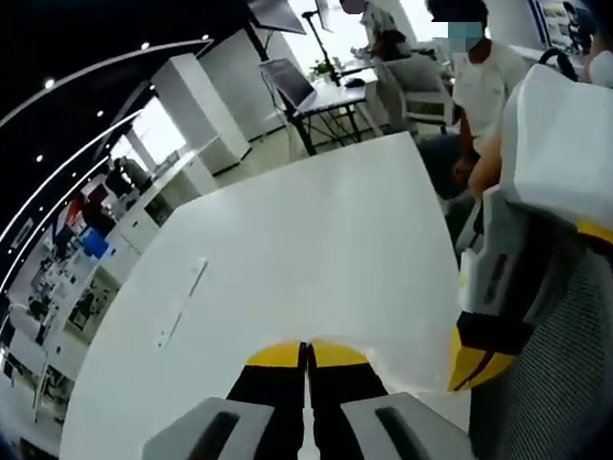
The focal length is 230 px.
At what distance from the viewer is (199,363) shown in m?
0.351

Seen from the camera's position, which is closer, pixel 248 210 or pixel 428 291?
pixel 428 291

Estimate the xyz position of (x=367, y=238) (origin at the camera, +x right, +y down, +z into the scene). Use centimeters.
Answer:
(11.0, 1.5, 41.7)

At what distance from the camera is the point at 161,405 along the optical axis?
0.970 feet

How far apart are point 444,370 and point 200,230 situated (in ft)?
2.635

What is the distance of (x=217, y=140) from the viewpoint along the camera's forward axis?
3971mm

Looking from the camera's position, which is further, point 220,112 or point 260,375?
point 220,112

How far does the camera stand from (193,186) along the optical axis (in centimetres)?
294.8

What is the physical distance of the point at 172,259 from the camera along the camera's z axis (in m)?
0.722

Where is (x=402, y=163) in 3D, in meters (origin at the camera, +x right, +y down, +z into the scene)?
(0.242, -0.168, 0.541)

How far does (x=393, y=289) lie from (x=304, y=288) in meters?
0.152

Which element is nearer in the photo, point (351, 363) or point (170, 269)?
point (351, 363)

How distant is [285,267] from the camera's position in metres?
0.452

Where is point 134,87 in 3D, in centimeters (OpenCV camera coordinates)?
(-353.4, -299.0, 318.3)

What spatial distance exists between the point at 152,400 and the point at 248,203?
0.643 meters

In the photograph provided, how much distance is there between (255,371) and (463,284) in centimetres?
11.3

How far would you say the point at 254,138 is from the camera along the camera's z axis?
481.2cm

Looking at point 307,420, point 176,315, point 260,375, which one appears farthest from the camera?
point 176,315

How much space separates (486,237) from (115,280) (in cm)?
259.4

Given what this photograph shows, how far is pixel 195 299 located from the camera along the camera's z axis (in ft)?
1.633

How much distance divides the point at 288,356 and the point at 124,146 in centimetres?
703.5

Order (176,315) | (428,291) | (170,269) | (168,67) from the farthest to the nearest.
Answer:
(168,67) → (170,269) → (176,315) → (428,291)

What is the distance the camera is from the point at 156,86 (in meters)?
3.307
